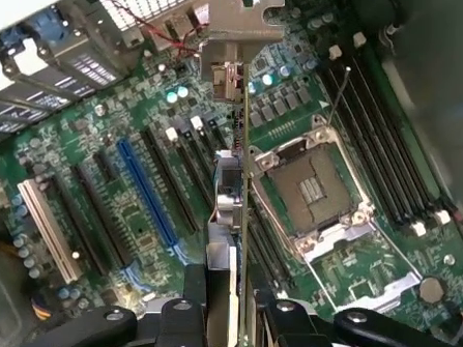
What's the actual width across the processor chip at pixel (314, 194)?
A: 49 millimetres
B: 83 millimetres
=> A
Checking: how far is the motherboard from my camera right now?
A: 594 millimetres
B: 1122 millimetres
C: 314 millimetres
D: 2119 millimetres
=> C
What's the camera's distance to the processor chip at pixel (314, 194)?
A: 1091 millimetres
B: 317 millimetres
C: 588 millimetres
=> B
